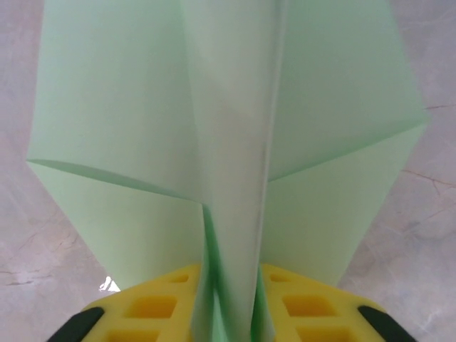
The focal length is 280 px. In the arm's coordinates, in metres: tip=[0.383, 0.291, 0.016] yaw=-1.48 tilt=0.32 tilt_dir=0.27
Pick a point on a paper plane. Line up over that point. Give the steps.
Paper plane: pixel (228, 135)
Where the gripper would land: (229, 277)
Error right in the picture: about 0.000 m
Error up in the picture: about 0.046 m
Picture right, in the arm's axes = (cos(yaw), sin(yaw)) = (cos(-1.48), sin(-1.48)) = (0.091, -0.996)
Picture up, in the arm's axes = (-sin(yaw), cos(yaw)) = (0.996, 0.091)
Move = error right * picture right + error up * picture up = 0.000 * (0.091, -0.996) + 0.046 * (0.996, 0.091) = (0.046, 0.004) m
Goal = tip + move = (0.383, 0.291) + (0.046, 0.004) = (0.429, 0.295) m
Distance to move = sqrt(0.046^2 + 0.004^2) = 0.046 m
Lined up to begin with (within 0.02 m)? 0.046 >= 0.02, so no
